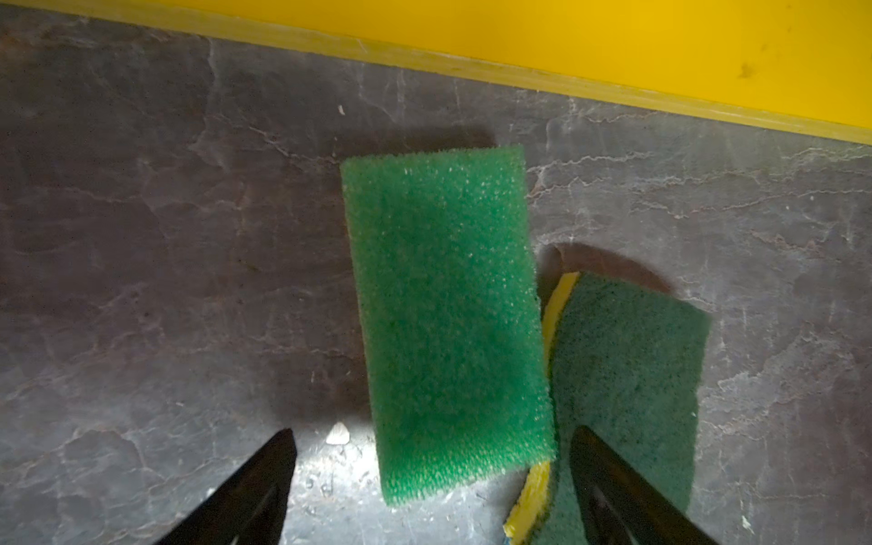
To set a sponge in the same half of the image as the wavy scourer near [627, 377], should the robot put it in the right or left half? right
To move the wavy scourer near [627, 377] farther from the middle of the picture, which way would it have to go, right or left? right
